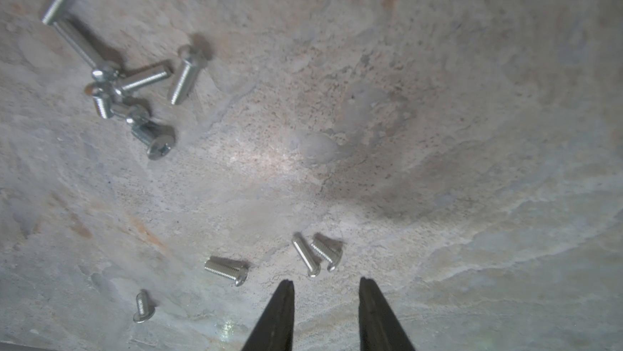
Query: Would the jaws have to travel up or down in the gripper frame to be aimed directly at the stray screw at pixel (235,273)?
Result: Move down.
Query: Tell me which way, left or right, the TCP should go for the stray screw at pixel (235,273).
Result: Should be left.
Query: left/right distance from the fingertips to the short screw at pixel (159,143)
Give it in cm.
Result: Maybe 7.2 cm to the left.
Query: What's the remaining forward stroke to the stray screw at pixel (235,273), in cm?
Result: 3.0 cm in the pointing direction.
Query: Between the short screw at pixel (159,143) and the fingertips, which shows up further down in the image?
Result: The fingertips are further down in the image.
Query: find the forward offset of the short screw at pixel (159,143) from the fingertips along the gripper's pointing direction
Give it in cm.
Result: 3.0 cm or so.
